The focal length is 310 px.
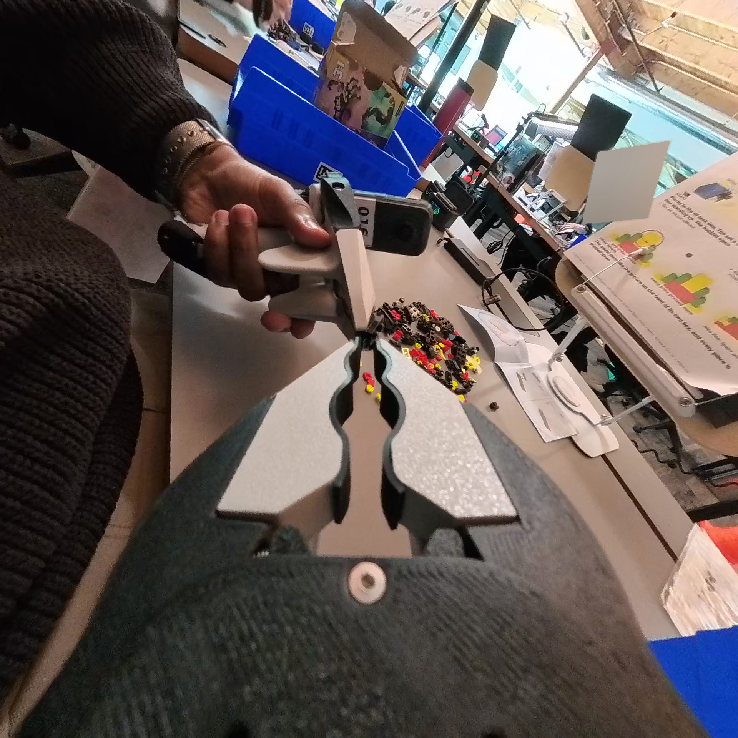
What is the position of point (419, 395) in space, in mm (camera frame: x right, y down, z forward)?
(16, 8, 97)

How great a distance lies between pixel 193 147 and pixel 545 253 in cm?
208.3

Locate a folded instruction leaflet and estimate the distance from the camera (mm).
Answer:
[531,379], 512 mm

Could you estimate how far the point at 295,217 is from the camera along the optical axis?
0.187 metres

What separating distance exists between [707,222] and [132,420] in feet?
2.219

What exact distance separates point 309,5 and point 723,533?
387.0 centimetres

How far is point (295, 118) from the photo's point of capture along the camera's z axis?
42.1 centimetres

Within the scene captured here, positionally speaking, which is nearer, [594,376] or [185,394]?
[185,394]

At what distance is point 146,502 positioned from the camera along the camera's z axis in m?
0.176

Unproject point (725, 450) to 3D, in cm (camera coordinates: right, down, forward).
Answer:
(40.4, 9.2, 35.1)

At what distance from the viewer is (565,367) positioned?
670 millimetres

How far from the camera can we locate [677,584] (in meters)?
0.387

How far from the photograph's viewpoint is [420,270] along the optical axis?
550mm

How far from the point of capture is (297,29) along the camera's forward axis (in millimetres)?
1196

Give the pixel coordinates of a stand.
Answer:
[569,340]

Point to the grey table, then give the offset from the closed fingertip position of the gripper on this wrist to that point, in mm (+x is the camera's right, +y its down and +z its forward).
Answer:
(247, 359), offset (-99, 7, 100)

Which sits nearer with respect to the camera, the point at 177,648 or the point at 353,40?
the point at 177,648

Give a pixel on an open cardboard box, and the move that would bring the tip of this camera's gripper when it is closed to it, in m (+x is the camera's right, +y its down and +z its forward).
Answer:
[359,80], offset (-0.015, -0.444, 0.339)

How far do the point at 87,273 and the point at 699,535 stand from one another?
82.4 cm

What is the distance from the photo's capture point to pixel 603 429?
0.552 meters

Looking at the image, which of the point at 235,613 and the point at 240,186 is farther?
the point at 240,186
